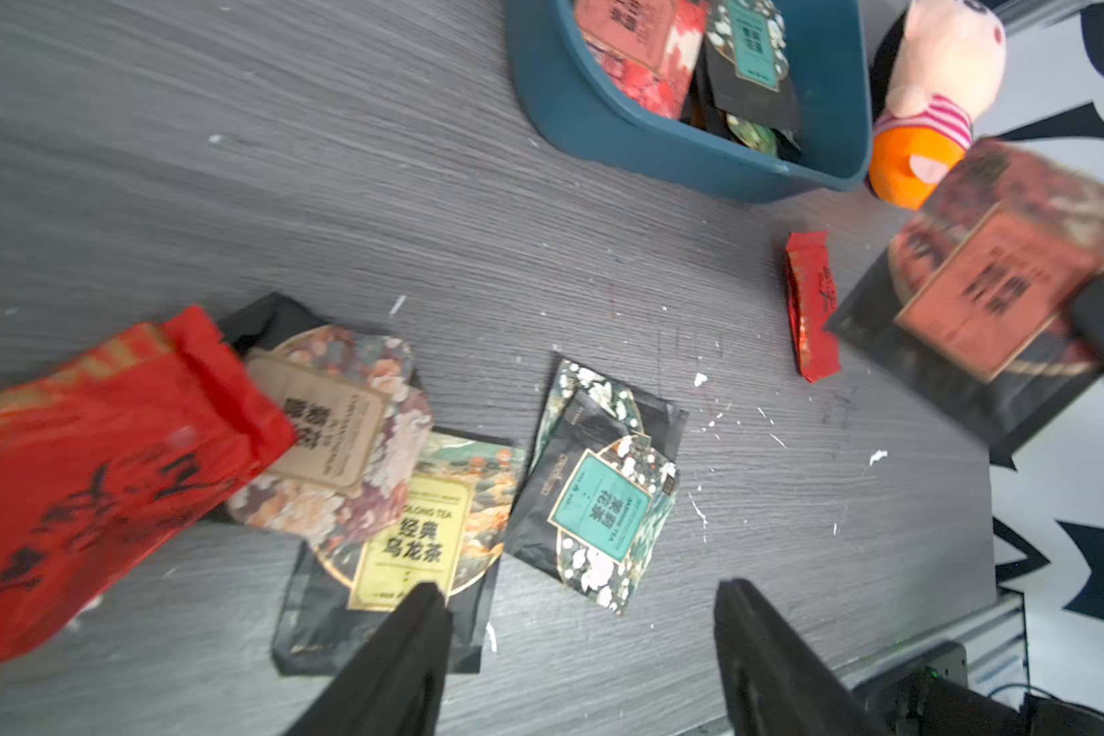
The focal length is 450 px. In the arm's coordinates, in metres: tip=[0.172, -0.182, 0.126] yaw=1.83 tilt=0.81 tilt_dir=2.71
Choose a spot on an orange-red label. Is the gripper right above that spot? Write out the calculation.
Orange-red label: at (990, 294)
Where the gripper would land: (421, 515)
Error right in the image ≈ 0.162 m
Error up in the image ≈ 0.079 m
Image right, in the arm's axes = (cos(yaw), sin(yaw)) = (cos(1.83), sin(1.83)) = (-0.256, 0.967)
Image up, in the arm's axes = (-sin(yaw), cos(yaw)) = (-0.967, -0.256)
Move = error right · image right + error up · image up = 0.162 · (-0.256, 0.967) + 0.079 · (-0.967, -0.256) = (-0.118, 0.136) m
New position = tip + move = (0.172, -0.182) + (-0.118, 0.136) = (0.054, -0.046) m
Length of the move = √((-0.118)² + 0.136²) = 0.180 m
Lined up (within 0.02 m)? 0.180 ≥ 0.02, so no
